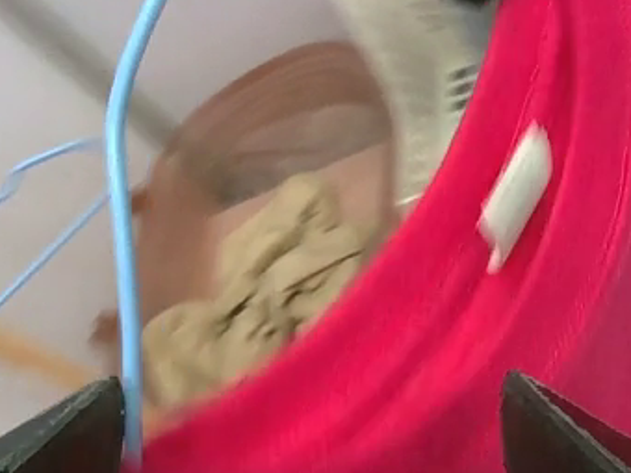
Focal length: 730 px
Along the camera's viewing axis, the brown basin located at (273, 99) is 868 millimeters out.
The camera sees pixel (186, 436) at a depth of 147 millimeters.
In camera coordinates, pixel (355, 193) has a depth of 811 millimeters.
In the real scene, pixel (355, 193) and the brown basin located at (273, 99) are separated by 157 millimeters, point to point.
